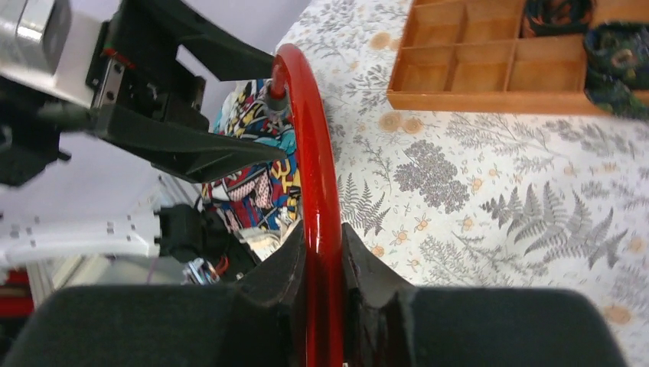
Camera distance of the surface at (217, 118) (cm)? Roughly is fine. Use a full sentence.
The range from the camera to the surface at (217, 118) is 77 cm.
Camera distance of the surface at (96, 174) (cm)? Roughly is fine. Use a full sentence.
The range from the camera to the surface at (96, 174) is 72 cm.
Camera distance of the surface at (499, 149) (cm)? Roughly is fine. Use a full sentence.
The range from the camera to the surface at (499, 149) is 47 cm.
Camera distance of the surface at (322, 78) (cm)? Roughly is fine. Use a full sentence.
The range from the camera to the surface at (322, 78) is 67 cm.
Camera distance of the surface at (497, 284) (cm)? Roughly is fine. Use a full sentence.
The range from the camera to the surface at (497, 284) is 42 cm.
